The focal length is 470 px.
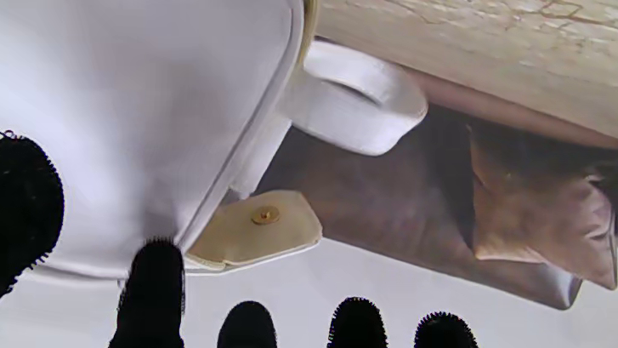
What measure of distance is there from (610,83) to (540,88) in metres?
0.089

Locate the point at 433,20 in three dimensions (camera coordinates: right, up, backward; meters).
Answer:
(0.081, 0.102, -0.325)

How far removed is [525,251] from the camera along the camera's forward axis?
0.594 m

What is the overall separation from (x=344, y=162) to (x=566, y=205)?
0.271 metres

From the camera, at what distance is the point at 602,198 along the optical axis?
1.987 feet

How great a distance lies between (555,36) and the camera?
11.12 inches

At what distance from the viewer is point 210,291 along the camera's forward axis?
20.83 inches

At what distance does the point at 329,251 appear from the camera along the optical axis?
1.804ft

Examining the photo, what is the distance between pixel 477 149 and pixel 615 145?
16.5 centimetres

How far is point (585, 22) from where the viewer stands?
0.813 feet

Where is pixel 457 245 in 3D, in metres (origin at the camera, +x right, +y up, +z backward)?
(0.170, -0.084, -0.578)

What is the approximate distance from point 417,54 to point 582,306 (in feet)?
1.263

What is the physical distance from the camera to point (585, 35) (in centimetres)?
26.6

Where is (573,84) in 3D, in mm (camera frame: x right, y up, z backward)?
(200, 69, -389)

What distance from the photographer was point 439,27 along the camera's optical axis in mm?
338

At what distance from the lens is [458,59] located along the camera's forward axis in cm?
42.7

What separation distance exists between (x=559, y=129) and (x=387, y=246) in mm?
242

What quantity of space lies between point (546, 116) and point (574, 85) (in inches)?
7.70
